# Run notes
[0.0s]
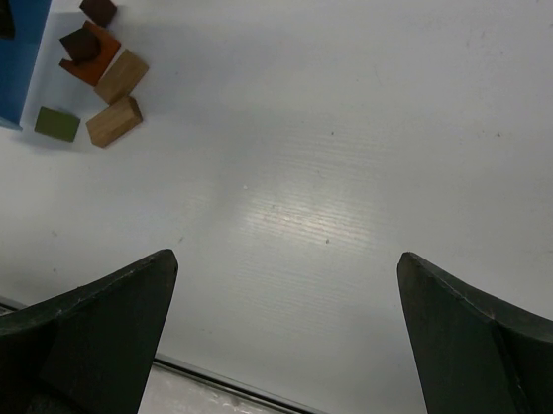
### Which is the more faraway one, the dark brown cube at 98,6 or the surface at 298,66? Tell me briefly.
Farther: the dark brown cube at 98,6

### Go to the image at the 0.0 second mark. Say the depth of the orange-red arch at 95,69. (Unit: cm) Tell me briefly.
About 44.7 cm from the camera.

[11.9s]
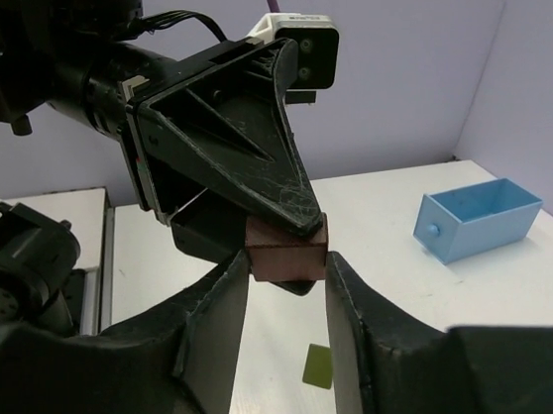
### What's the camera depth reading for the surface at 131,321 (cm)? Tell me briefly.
Close to 8.5 cm.

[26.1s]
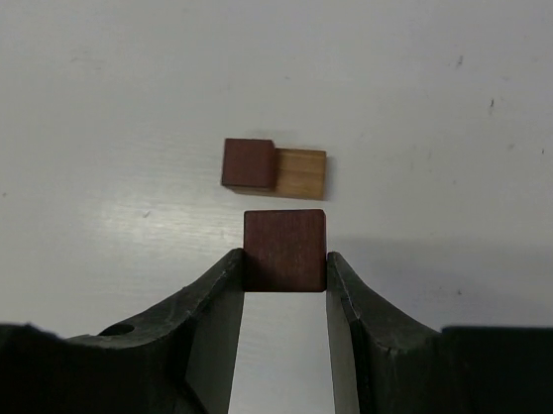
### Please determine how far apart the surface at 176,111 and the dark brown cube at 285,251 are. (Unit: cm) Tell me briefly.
About 17.5 cm, straight-line.

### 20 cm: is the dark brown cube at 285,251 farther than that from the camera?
Nope

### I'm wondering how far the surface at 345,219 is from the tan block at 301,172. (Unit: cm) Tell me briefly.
Around 4.2 cm, point to point.

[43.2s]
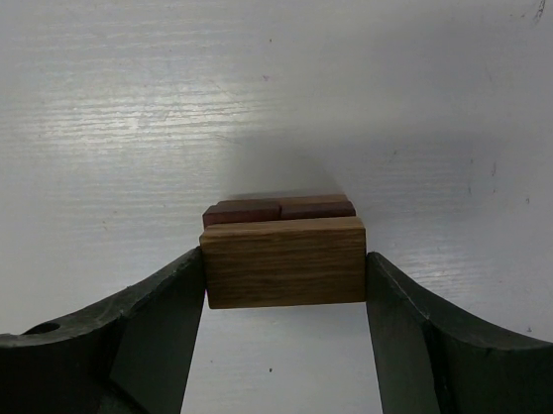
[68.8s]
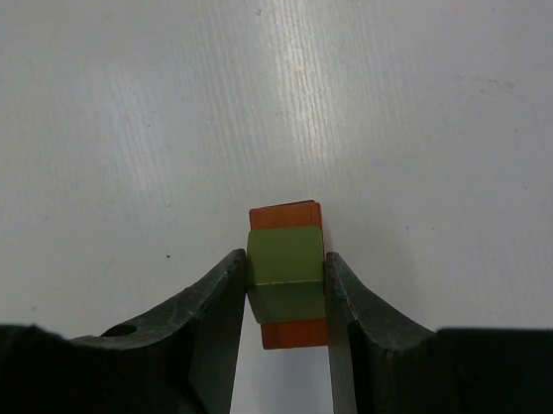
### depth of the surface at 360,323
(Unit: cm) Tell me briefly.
About 7.9 cm from the camera.

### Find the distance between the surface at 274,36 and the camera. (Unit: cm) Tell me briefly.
Maybe 23.5 cm.

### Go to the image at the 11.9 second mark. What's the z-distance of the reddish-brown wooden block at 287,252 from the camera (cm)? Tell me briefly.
Its depth is about 14.3 cm.

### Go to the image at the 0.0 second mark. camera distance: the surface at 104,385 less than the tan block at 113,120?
Yep

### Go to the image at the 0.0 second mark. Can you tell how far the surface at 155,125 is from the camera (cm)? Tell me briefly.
Depth: 41.8 cm.

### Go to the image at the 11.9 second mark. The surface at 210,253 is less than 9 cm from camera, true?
Nope

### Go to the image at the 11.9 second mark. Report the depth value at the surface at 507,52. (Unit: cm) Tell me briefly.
Depth: 68.4 cm.

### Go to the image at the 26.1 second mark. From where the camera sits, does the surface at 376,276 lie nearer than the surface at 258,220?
Nope

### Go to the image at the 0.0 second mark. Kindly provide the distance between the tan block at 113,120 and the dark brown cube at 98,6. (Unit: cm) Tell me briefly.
~13.8 cm

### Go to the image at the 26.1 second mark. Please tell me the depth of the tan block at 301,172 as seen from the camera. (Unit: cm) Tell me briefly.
24.4 cm.

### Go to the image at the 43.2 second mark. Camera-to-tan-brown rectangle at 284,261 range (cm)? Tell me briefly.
It's roughly 14.8 cm from the lens.

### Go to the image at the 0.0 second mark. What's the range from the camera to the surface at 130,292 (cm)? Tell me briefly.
11.5 cm, roughly.

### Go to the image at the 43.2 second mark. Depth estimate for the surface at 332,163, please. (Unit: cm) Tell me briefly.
Depth: 17.4 cm.

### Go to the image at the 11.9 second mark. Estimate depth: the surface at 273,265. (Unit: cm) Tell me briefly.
15.2 cm from the camera.

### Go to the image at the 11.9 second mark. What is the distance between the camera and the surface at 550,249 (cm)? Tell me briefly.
Its depth is about 56.5 cm.

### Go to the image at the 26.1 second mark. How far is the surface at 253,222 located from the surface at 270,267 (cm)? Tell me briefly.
Around 1.8 cm, point to point.

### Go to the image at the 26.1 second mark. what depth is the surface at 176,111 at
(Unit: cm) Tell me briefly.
I'd say 27.7 cm.

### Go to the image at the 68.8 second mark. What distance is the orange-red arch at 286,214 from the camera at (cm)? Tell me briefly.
Approximately 16.1 cm.

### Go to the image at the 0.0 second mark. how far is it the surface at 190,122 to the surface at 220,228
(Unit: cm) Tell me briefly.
Roughly 11.5 cm in a straight line.

